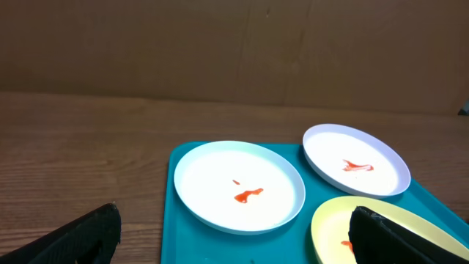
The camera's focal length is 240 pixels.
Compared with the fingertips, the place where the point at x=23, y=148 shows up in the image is higher.
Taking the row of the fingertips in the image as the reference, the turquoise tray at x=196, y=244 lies below it.
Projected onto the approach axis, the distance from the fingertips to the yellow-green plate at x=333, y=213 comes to 16.5 centimeters.
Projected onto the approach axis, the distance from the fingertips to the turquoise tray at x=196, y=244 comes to 11.1 centimeters.
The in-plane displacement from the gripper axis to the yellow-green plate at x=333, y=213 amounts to 13.0 centimeters to the right and 16.3 centimeters down.
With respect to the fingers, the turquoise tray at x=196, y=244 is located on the left.
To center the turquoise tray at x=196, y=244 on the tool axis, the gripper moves 4.4 centimeters to the left and 15.5 centimeters down.
